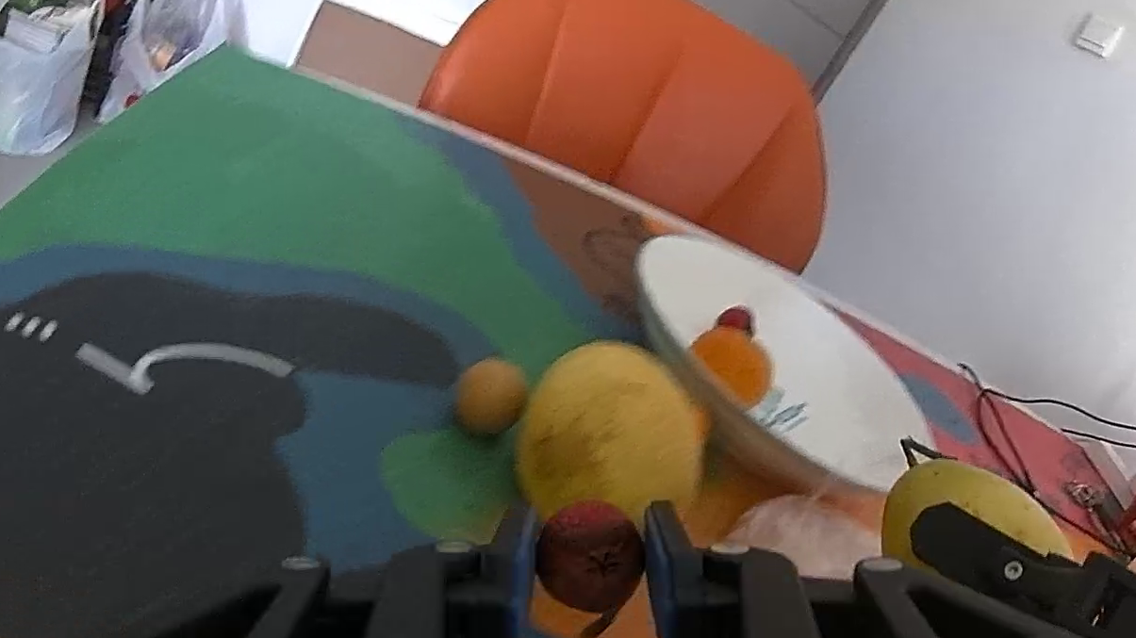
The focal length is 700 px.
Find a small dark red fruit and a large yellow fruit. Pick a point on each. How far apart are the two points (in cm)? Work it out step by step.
Small dark red fruit: at (589, 558), depth ≈ 13.1 cm
Large yellow fruit: at (610, 431), depth ≈ 21.0 cm
Gap across the image ≈ 1.7 cm
Depth gap = 21.0 − 13.1 = 7.9 cm
Distance = √(gap across the image² + depth gap²) = √(1.7² + 7.9²) = 8.1 cm
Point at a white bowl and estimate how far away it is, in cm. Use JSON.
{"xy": [835, 418], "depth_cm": 40.2}
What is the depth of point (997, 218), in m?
1.214
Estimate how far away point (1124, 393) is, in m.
0.863
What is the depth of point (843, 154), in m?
1.755
